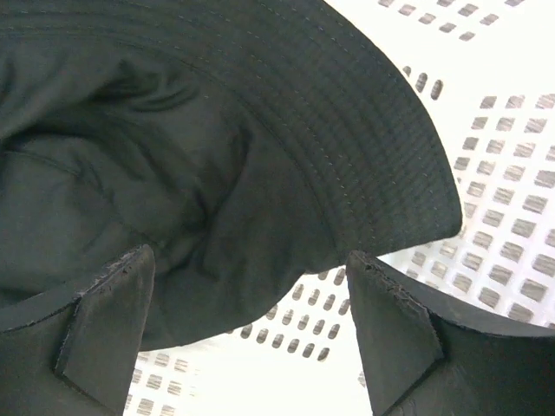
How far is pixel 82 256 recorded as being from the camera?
0.17 meters

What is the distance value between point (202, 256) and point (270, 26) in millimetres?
107

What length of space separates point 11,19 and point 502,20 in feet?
0.67

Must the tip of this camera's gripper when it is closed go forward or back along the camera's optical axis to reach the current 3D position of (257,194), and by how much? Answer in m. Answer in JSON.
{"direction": "forward", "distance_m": 0.026}

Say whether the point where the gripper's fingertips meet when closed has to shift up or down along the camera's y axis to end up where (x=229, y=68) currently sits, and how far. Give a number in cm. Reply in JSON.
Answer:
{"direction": "up", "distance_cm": 8.1}

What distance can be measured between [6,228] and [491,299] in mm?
213

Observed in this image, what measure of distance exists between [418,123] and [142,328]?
142mm

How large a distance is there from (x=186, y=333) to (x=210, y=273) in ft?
0.10

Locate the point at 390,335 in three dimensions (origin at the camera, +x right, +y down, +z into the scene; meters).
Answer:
(0.030, 0.034, 0.102)

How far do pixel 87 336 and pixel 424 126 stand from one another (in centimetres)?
15.3

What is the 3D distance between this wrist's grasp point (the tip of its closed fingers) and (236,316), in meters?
0.05

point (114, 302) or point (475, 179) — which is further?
point (475, 179)

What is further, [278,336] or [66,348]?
[278,336]

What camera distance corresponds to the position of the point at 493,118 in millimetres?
179

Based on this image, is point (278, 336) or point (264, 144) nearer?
point (264, 144)

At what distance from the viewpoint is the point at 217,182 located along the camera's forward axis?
0.17 meters

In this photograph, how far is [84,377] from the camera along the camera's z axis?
8.5 cm

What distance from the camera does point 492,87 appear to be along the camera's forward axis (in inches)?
7.16

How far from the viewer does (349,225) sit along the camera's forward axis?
0.18 m

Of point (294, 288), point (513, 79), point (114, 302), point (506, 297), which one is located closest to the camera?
point (114, 302)

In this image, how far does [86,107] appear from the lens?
0.540ft

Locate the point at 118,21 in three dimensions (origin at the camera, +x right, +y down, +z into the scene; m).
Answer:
(-0.068, -0.080, 0.155)

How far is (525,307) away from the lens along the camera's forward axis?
0.469 feet

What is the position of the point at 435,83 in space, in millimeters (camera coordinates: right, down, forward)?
(82, -64, 199)

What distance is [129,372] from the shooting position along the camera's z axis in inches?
4.57

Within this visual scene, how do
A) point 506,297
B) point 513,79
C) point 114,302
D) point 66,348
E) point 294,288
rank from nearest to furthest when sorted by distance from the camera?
point 66,348 < point 114,302 < point 506,297 < point 513,79 < point 294,288

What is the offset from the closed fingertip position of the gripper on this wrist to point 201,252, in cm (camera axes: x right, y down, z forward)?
(-2.4, 0.2, 2.6)
